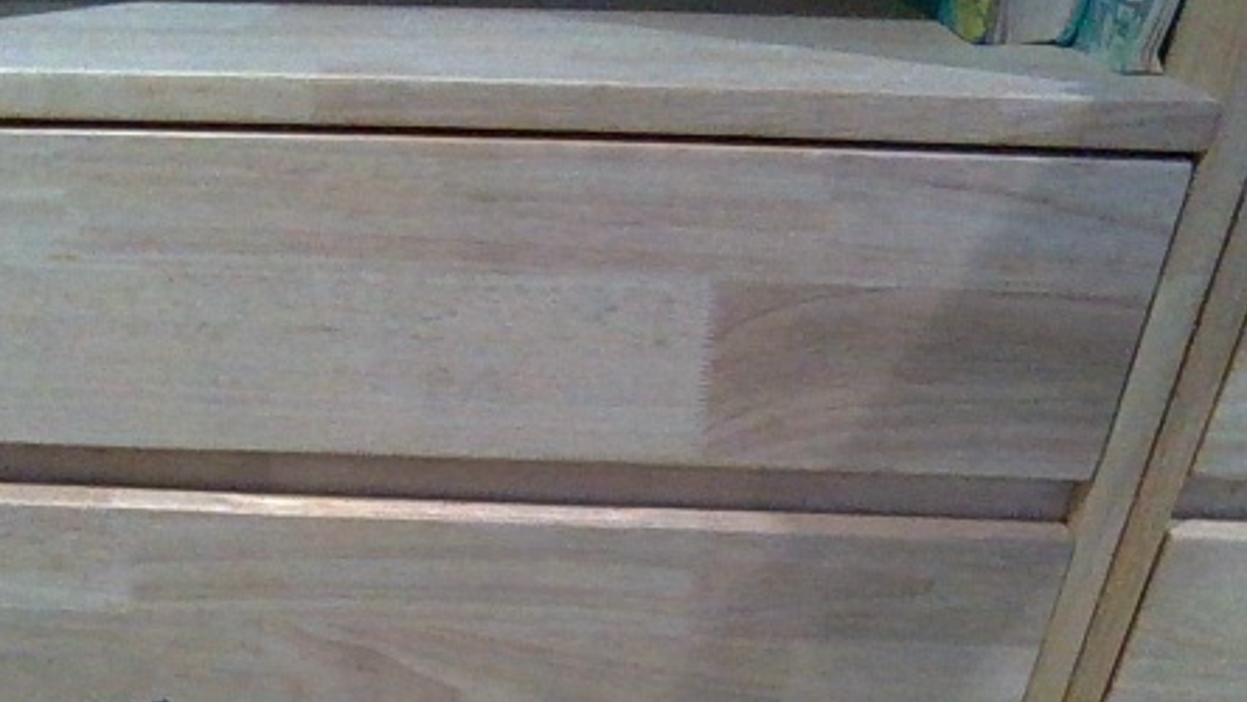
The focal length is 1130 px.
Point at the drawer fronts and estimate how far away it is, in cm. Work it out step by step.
Position in the image: (436, 296)
Edge pixels: (426, 457), (437, 137)
Apparent span = √((437 − 426)² + (457 − 137)²) = 320 px
True span ≈ 12.8 cm
Depth = focal length × true span / apparent span = 1130 × 12.8 / 320 = 45.2 cm
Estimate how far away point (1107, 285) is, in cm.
41.1
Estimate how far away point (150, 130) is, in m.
0.400
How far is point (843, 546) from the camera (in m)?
0.477
